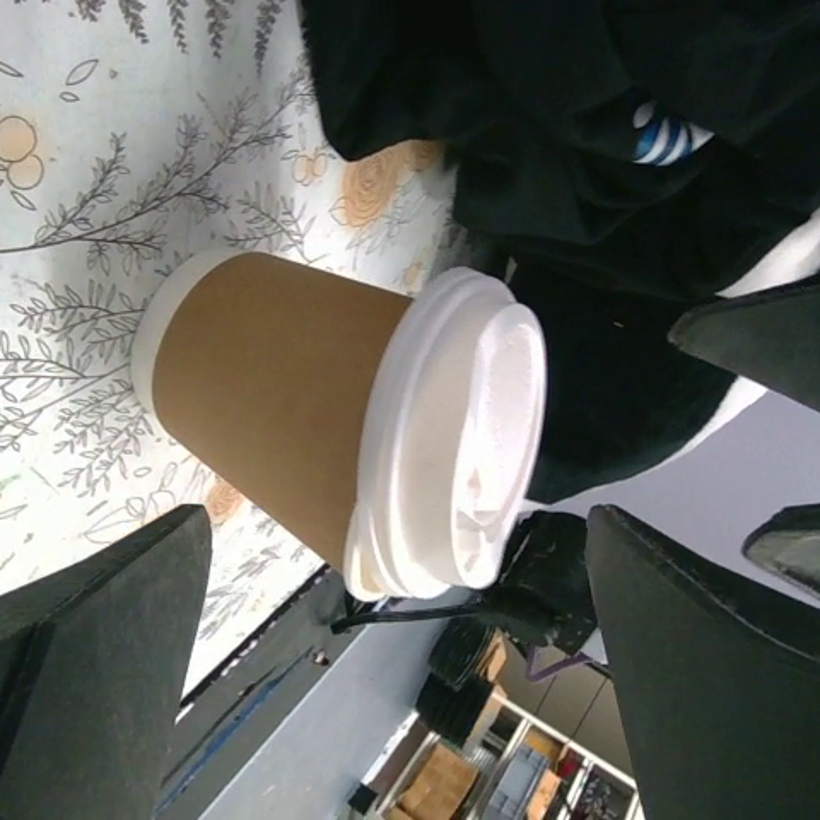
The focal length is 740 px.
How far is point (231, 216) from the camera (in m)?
0.226
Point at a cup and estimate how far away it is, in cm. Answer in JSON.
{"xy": [351, 393], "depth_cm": 17.3}
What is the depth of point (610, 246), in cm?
33.9
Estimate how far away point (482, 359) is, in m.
0.180
